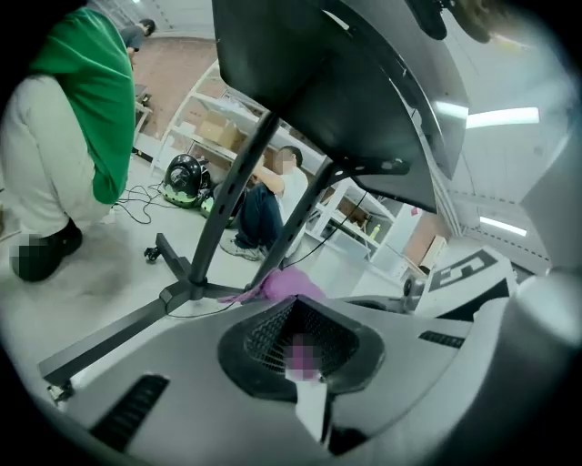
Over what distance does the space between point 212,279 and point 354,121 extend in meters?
0.71

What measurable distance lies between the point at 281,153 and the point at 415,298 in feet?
3.41

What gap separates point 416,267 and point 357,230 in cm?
183.5

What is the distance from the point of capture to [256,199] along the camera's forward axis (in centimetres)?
70.7

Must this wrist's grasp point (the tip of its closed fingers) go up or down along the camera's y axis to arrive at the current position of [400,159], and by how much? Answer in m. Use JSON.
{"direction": "up", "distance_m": 0.173}

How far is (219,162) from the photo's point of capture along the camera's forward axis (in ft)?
5.40

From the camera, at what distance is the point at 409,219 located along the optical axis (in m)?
1.73

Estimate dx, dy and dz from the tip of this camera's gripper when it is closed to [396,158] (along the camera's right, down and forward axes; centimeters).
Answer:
(16.9, -17.6, 8.0)

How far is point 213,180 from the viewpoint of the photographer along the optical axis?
1156 millimetres

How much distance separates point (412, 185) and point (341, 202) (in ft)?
6.45

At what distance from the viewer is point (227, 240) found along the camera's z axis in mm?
830

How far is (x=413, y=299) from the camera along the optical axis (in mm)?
99

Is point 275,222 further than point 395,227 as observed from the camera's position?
No

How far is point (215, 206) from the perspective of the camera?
0.29 m

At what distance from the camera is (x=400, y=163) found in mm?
191

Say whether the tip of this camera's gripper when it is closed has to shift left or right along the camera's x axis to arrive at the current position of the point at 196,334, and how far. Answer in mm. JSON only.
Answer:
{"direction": "left", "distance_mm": 57}

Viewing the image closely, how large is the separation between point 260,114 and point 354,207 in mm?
2009

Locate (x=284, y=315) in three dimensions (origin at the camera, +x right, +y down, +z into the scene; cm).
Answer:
(-0.6, 5.9, 8.5)

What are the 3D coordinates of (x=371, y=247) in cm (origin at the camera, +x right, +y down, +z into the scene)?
(109.2, 24.1, 176.9)

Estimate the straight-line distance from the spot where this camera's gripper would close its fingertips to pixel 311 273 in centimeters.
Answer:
60.9

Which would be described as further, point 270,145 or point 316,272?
point 270,145

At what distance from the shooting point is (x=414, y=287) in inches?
4.05

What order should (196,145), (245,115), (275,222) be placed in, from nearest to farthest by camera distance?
1. (275,222)
2. (245,115)
3. (196,145)

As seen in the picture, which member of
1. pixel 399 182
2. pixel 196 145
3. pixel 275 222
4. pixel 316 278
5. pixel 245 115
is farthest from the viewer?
pixel 196 145

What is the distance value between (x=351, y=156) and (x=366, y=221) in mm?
2136

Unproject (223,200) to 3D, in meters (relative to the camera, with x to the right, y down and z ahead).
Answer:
(-0.155, -0.065, 0.282)

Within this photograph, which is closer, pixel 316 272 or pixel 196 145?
pixel 316 272
